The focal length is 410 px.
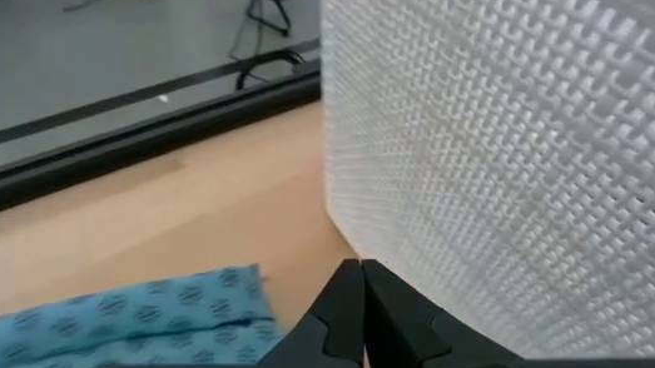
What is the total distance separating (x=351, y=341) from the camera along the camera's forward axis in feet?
0.206

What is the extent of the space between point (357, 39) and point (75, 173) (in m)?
0.233

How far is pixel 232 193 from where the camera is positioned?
11.63 inches

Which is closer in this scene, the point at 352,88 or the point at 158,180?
the point at 352,88

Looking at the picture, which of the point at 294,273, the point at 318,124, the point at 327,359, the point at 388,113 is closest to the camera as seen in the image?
the point at 327,359

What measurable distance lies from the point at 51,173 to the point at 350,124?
218 millimetres

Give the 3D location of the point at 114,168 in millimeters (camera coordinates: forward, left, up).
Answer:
(301, 161, 12)

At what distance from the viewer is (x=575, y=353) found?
13.3 centimetres

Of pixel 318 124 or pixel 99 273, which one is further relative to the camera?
pixel 318 124

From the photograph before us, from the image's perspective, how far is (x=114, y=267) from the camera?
25.0 cm

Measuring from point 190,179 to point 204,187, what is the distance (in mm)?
13

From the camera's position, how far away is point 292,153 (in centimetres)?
32.8

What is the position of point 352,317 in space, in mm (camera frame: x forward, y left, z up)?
(71, -4, -24)

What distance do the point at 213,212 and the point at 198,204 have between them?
0.043 feet

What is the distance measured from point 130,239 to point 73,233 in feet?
0.128

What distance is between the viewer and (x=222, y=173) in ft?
1.008

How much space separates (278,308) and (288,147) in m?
0.139

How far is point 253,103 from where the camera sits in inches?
13.84

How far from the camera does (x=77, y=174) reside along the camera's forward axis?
289mm

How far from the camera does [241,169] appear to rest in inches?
12.27

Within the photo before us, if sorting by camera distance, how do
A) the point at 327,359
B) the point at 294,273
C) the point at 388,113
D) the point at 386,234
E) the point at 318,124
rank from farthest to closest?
the point at 318,124 → the point at 294,273 → the point at 386,234 → the point at 388,113 → the point at 327,359

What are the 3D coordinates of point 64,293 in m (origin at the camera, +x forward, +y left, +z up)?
(0.236, 0.158, -0.066)

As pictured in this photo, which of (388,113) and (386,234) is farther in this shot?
(386,234)
